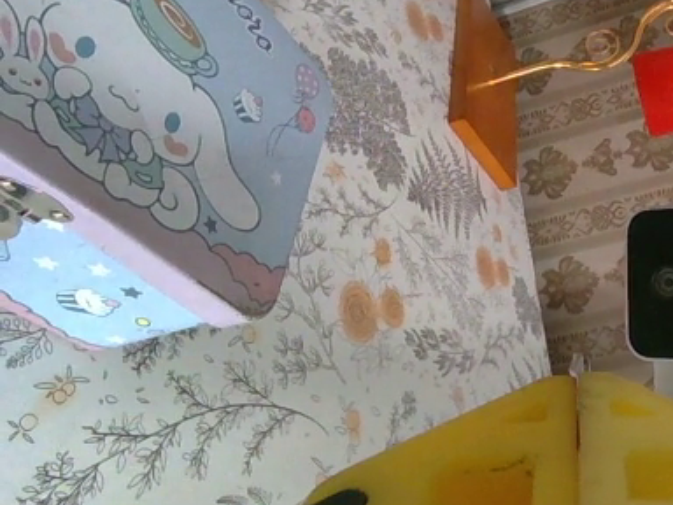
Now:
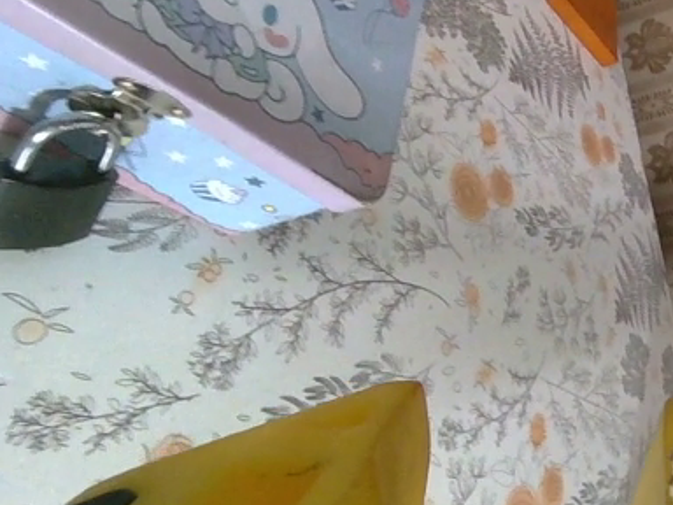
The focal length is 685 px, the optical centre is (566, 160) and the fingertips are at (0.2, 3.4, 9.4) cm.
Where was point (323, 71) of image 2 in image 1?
[221, 181]
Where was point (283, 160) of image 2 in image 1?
[166, 270]
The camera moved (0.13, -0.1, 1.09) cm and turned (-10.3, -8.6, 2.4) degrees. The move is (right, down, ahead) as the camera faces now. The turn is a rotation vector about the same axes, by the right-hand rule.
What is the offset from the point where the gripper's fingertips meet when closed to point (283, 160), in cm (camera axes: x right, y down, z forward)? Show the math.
Same point in image 1: (166, 270)
Lens distortion: small
With the camera's turn undone = (166, 270) rotated by (10.3, 8.6, -2.4) degrees = (300, 156)
Disparity in x = 300 − 283 = 17 px
Pixels from centre = 300 − 566 = -266 px
Depth = (focal length × move right − pixels from centre × move ahead) ÷ disparity = (685 × 0.13 − (-266) × 1.09) ÷ 17 = (89.05 − (-289.94)) ÷ 17 = 378.99 ÷ 17 = 22.3 cm
Right of the camera = (x − centre x) × depth ÷ focal length = (283 − 566) × 22.3 ÷ 685 = -9.2 cm
Down from the camera = (y − centre y) × depth ÷ focal length = (160 − 160) × 22.3 ÷ 685 = 0.0 cm
From the fingertips = (right, down, depth) − fingertips = (-9.2, 0.0, 22.3) − (0.2, 3.4, 9.4) = (-9.4, -3.4, 12.9) cm
Between the fingers? no
